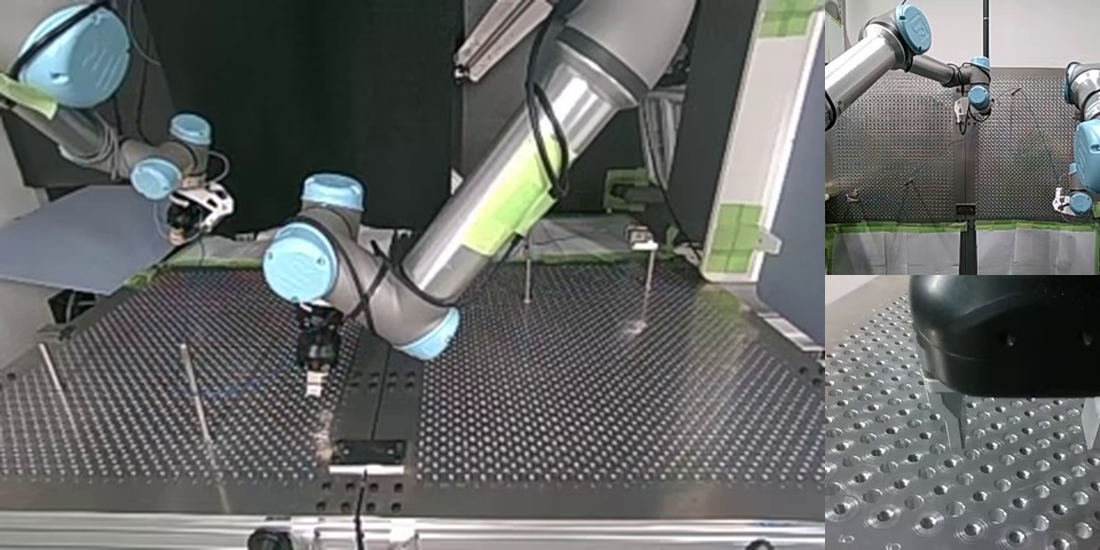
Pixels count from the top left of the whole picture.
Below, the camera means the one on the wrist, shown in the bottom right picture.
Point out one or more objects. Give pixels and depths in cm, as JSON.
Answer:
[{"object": "perforated table", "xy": [868, 464], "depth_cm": 18.9}]

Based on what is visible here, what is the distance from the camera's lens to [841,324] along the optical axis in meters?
0.344

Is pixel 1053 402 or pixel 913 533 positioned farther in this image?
pixel 1053 402

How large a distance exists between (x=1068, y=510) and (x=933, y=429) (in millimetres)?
94

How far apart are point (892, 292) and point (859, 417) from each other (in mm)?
259

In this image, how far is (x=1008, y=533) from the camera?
154 millimetres

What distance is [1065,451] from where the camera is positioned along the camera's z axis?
0.202 m

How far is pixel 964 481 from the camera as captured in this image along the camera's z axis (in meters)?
0.181

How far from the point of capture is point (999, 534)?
154mm

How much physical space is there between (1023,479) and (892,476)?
0.068 m

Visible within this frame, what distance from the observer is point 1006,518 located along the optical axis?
161 millimetres

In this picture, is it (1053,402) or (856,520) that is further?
(1053,402)

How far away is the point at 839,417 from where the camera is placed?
0.731ft

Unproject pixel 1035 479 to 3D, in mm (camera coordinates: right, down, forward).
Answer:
(39, 36, 183)

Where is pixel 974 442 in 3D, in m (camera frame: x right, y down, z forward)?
(0.007, 0.018, 0.206)

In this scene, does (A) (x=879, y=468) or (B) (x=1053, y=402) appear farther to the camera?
(B) (x=1053, y=402)

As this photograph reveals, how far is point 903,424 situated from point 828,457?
0.046 m

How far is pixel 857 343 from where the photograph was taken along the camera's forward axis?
315 millimetres
